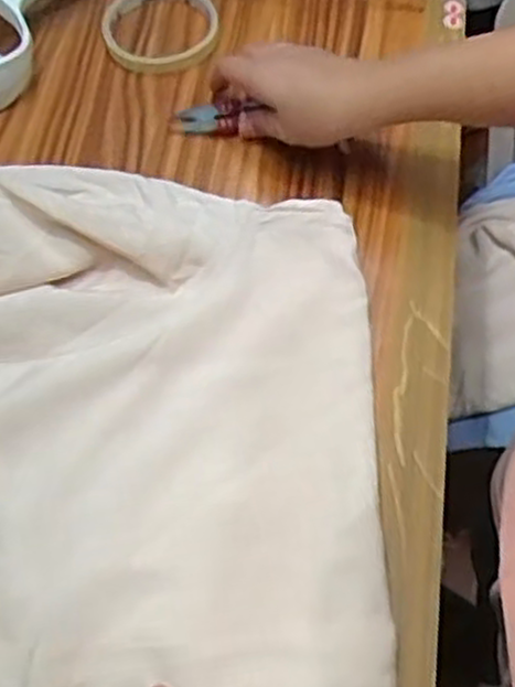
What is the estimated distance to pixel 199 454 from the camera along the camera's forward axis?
479mm

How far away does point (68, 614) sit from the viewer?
442 millimetres

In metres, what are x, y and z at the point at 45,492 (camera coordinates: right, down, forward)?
(-0.113, 0.079, 0.469)

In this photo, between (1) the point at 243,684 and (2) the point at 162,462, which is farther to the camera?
(2) the point at 162,462

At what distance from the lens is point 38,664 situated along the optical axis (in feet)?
1.416

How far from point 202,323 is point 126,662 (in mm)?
192

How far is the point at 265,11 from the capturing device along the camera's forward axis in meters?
0.661

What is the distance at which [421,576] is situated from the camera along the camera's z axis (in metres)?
0.454

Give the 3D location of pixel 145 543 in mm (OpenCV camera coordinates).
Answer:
(-58, 105, 457)

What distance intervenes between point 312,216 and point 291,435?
143 millimetres

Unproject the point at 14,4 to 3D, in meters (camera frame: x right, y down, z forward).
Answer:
(-0.171, -0.241, 0.608)

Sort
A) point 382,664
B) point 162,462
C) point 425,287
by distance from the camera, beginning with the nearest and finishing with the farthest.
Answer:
1. point 382,664
2. point 162,462
3. point 425,287

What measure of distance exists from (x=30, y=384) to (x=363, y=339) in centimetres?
19.5

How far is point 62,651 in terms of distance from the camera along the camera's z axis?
433 millimetres

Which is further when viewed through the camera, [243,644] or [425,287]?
[425,287]

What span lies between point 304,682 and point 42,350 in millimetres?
242

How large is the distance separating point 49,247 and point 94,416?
0.376 ft

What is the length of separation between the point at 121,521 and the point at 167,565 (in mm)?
34

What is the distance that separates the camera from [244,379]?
50.2 centimetres

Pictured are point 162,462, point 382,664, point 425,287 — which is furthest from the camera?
point 425,287

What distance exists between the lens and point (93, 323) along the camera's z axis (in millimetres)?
515

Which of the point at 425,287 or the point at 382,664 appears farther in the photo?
the point at 425,287

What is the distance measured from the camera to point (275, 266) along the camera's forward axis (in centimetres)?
52.9
